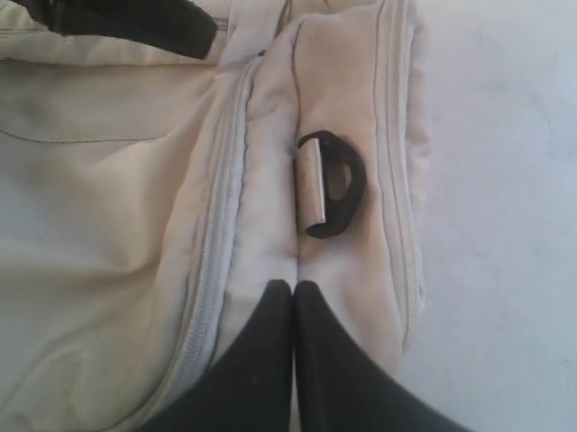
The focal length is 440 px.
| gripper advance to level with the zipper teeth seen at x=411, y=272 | 5.4 cm |
